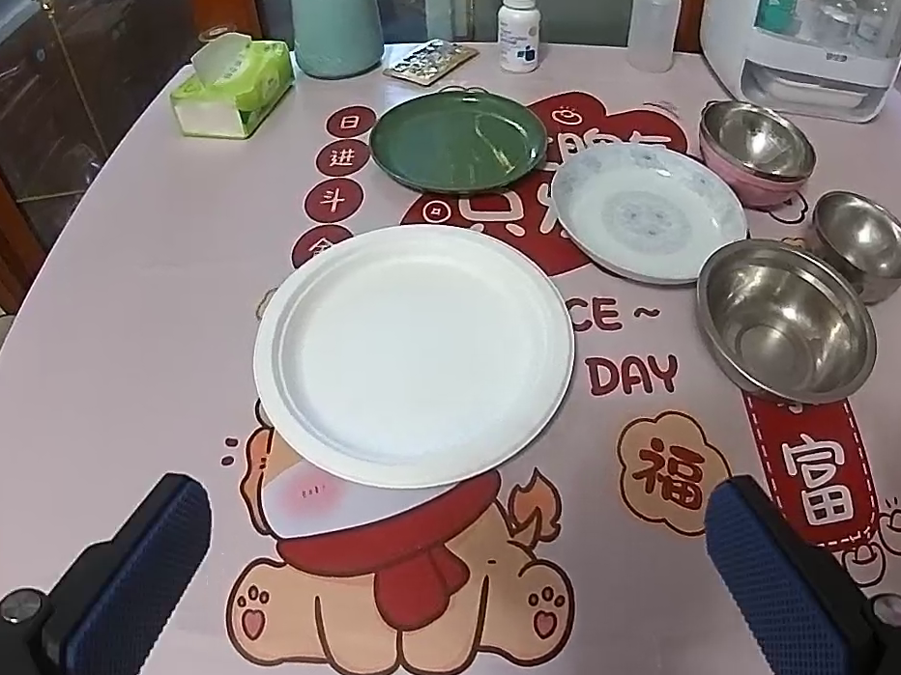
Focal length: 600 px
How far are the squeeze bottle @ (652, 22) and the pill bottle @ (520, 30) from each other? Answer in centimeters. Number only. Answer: 17.1
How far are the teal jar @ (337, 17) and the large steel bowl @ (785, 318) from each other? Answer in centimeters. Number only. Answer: 57.7
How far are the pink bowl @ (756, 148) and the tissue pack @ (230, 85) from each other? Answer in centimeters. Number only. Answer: 56.5
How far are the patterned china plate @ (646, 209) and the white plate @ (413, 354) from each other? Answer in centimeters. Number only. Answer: 25.7
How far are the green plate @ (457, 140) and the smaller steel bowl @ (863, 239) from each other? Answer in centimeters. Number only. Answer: 41.4
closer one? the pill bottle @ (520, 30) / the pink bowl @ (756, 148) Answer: pink bowl
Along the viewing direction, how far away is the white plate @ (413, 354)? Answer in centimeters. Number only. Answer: 43.2
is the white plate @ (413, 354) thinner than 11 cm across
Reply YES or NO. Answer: NO
